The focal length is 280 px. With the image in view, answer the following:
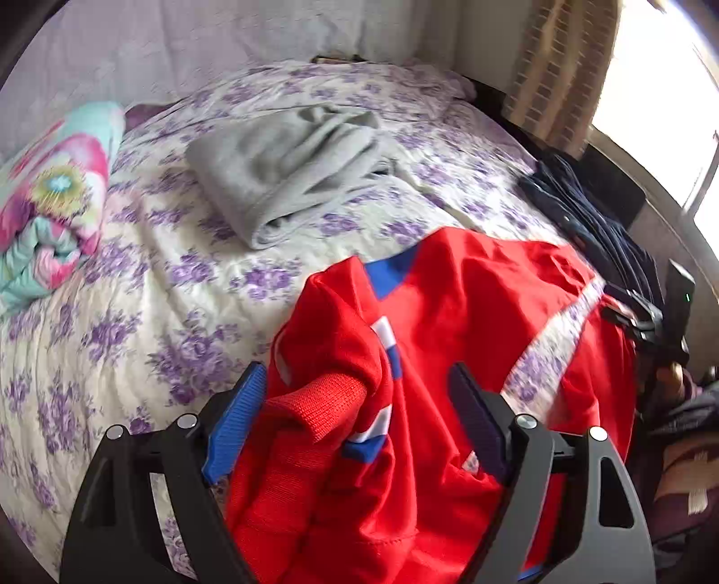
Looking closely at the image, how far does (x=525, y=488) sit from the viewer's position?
0.043 metres

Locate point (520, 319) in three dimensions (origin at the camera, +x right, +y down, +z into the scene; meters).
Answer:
(0.134, 0.020, 0.199)

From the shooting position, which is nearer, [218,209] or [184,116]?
[218,209]

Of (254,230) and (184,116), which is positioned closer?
(254,230)

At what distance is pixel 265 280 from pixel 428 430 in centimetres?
17.8

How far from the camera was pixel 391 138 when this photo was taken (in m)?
0.346

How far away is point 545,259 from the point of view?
323 mm

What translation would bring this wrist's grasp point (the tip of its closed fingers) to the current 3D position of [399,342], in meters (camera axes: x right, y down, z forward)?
(0.032, 0.002, 0.078)

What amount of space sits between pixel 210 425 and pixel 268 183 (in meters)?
0.245

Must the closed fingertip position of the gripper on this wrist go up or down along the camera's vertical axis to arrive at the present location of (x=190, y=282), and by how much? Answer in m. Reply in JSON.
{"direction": "up", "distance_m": 0.046}

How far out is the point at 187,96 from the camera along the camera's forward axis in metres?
0.407

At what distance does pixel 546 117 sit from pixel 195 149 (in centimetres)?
87.1

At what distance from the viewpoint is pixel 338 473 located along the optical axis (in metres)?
0.126

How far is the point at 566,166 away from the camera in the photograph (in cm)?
46.3

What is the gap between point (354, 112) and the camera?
334 mm

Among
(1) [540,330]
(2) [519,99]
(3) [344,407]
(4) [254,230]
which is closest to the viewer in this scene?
(3) [344,407]

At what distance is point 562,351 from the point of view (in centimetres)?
23.9

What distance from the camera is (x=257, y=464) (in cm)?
11.9

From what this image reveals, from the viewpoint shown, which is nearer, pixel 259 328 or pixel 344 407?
pixel 344 407

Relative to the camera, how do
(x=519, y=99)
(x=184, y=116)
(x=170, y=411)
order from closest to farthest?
1. (x=170, y=411)
2. (x=184, y=116)
3. (x=519, y=99)

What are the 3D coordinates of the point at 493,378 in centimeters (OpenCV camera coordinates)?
(10.6, 6.6, 19.2)

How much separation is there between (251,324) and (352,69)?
682 mm

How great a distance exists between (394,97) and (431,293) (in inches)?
24.62

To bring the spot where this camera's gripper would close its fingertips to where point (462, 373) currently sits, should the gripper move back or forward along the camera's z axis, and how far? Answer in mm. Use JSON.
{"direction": "back", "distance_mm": 31}

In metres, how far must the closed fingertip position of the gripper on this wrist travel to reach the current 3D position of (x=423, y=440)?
0.069

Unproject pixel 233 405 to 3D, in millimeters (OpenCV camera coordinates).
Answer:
(-41, 37, 80)
